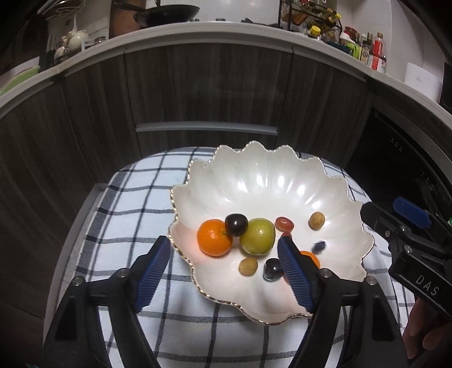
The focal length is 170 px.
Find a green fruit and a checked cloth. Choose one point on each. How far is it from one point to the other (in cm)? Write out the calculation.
Green fruit: pixel (258, 239), depth ≈ 19.5 cm
Checked cloth: pixel (189, 331), depth ≈ 14.9 cm
Offset across the image ≈ 13.2 cm
Depth offset = 19.5 − 14.9 = 4.6 cm
Straight-line distance = √(offset across the image² + depth offset²) = √(13.2² + 4.6²) = 14.0 cm
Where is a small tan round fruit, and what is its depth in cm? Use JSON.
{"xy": [248, 266], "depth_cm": 19.4}
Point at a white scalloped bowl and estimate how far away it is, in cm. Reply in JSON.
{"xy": [254, 182], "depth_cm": 30.7}
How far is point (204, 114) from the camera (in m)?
0.604
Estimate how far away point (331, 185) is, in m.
0.263
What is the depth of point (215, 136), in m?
0.669
